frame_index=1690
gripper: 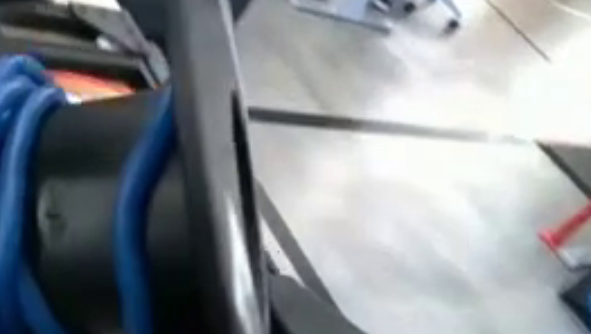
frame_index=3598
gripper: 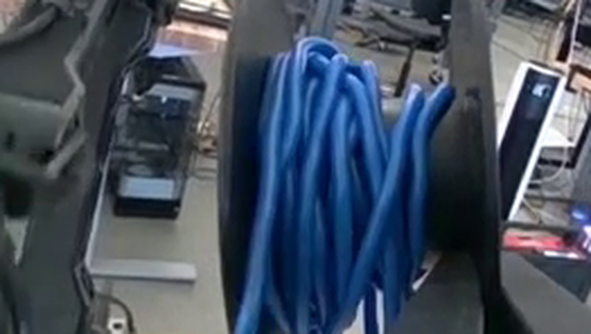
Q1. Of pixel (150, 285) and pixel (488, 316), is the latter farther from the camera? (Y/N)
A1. N

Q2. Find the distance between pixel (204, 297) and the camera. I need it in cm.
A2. 233

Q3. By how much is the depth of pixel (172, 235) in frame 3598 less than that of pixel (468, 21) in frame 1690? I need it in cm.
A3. 180

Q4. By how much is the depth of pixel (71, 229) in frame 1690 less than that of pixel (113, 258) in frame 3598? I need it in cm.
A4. 234

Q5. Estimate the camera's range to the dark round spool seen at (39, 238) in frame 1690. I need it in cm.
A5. 9

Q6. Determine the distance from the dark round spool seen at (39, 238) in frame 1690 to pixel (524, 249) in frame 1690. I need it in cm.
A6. 277

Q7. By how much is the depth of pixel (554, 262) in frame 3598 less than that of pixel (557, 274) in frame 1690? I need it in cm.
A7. 51

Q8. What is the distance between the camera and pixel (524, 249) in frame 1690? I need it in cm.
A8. 272

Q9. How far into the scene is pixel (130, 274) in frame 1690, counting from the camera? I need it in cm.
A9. 8

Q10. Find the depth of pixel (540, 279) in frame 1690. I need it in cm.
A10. 261

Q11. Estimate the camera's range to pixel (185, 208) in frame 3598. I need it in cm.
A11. 284

